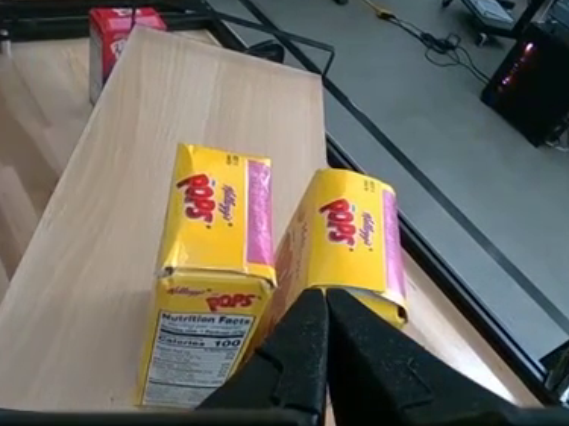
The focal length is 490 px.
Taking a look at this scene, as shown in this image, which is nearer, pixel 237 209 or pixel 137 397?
pixel 237 209

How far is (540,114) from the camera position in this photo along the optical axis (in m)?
2.77

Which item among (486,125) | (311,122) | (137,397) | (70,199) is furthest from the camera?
(486,125)

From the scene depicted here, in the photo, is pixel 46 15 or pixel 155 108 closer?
pixel 155 108

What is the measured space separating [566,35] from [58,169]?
9.601 ft

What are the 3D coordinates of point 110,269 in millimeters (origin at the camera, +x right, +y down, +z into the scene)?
(-107, 35, 300)

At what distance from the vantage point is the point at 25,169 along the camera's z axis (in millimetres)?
518

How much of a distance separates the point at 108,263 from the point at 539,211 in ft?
8.04

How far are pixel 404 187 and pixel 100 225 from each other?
6.507 feet

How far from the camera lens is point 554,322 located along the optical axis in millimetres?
1873

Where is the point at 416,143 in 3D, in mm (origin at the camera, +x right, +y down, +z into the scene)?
(659, -347, 2469)

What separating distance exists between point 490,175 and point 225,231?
2.52m

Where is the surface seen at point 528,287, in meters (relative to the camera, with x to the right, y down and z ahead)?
(0.976, 0.298, 1.957)

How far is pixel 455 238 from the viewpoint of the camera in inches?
80.49

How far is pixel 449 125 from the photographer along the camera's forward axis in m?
2.69

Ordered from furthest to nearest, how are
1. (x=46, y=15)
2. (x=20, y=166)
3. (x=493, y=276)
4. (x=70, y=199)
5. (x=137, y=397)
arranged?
(x=493, y=276) → (x=46, y=15) → (x=20, y=166) → (x=70, y=199) → (x=137, y=397)

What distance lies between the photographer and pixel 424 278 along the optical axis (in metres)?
0.58

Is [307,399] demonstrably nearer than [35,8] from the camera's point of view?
Yes

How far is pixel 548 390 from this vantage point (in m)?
0.50

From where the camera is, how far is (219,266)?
0.17 meters

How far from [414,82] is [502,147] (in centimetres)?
64.3

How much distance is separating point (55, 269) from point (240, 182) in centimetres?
15.5

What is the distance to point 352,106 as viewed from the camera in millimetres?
2544
